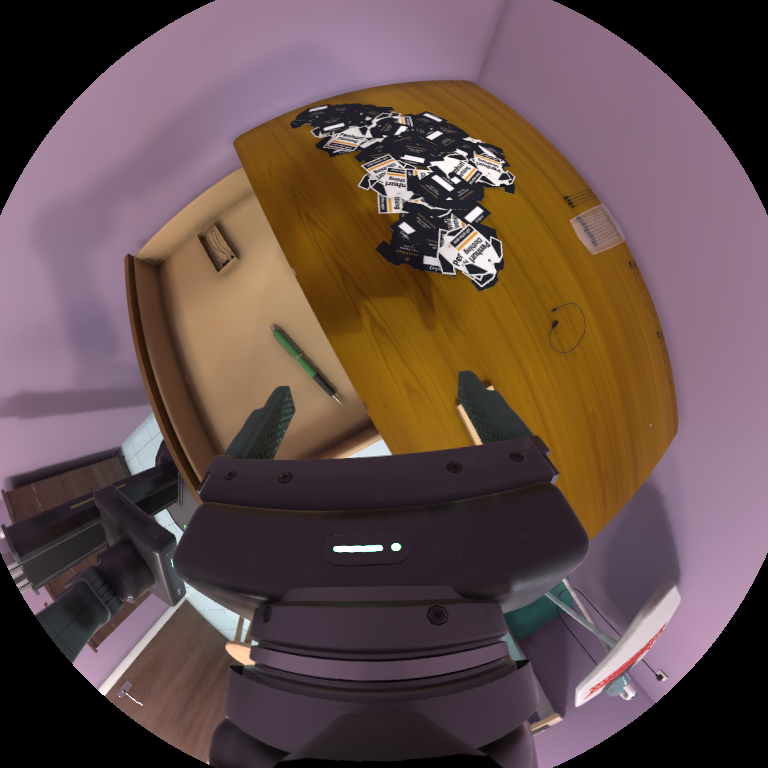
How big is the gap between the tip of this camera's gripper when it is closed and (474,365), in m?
0.107

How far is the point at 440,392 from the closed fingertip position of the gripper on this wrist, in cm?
8.0

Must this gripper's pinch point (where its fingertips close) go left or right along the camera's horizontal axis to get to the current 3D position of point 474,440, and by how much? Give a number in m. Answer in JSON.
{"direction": "right", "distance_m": 0.088}

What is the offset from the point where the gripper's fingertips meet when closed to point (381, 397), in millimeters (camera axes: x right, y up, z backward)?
(4, -7, -55)

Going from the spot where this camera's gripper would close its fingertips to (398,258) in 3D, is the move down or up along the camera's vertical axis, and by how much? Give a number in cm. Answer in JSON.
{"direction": "up", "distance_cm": 12.2}

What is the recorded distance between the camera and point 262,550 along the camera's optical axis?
0.149 feet

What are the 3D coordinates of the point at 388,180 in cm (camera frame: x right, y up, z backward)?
(0.5, 21.9, -21.1)

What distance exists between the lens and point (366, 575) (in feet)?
0.135

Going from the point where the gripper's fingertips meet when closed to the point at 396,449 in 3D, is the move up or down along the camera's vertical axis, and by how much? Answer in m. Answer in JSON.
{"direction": "down", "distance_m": 0.053}

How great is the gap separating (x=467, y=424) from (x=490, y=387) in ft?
0.129

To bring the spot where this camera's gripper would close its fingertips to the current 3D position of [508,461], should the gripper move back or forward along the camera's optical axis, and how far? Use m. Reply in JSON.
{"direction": "back", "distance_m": 0.096}

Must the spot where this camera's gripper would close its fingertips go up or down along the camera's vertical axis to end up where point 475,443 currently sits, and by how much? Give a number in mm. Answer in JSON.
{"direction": "down", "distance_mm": 49}

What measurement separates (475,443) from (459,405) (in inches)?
1.56

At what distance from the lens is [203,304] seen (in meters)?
0.304

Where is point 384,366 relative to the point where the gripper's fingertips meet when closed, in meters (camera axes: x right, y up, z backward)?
(0.007, 0.020, -0.055)

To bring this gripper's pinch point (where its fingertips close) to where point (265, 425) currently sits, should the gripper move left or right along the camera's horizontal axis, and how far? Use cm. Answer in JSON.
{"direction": "left", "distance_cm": 5.5}

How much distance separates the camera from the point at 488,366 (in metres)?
0.220

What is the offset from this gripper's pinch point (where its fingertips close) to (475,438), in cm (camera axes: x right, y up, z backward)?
(8.9, -4.4, -5.0)

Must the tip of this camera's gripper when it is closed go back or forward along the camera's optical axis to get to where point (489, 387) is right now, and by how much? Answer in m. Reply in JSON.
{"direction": "forward", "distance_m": 0.049}
